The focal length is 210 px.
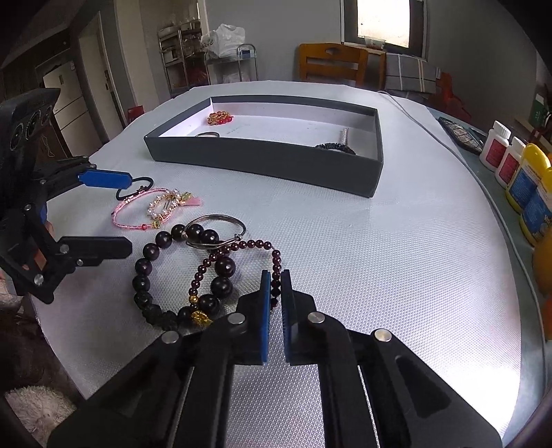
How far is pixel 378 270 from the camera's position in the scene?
0.137 meters

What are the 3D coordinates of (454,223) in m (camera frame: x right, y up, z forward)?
(0.184, 0.003, 0.158)

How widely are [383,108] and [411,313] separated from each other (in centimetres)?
44.1

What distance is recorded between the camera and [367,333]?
0.109 metres

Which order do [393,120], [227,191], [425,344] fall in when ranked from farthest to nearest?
[393,120] → [227,191] → [425,344]

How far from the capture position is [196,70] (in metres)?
1.871

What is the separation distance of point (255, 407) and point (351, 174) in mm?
188

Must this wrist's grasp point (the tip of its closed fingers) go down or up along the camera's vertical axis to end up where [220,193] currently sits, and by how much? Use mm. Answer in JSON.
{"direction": "up", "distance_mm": 68}

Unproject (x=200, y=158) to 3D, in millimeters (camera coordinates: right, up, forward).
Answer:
(-85, 80, 228)

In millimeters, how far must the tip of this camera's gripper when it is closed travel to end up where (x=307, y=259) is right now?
33

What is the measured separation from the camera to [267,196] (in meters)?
0.195

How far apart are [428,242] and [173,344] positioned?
193 mm

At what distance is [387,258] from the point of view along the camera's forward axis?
143mm

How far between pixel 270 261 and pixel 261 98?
0.288 m

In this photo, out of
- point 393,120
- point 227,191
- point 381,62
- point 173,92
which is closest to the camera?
point 227,191

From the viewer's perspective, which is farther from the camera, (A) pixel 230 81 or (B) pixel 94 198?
(A) pixel 230 81

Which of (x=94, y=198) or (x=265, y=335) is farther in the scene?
(x=94, y=198)

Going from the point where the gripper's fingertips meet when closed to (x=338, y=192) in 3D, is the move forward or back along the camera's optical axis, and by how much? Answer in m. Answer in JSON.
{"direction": "forward", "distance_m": 0.063}

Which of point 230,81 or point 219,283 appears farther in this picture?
point 230,81

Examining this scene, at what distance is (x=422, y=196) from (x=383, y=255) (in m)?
0.101

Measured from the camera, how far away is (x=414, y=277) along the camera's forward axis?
129 mm

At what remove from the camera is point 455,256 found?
0.442 feet

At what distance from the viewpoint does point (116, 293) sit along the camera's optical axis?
0.133 m

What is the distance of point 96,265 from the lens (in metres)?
0.098

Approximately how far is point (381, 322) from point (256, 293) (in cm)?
8.3

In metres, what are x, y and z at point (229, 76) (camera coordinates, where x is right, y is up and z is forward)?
(-0.268, 0.915, 1.039)

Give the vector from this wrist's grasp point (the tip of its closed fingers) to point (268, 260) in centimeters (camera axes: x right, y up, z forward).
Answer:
(-0.5, 1.2, 2.0)
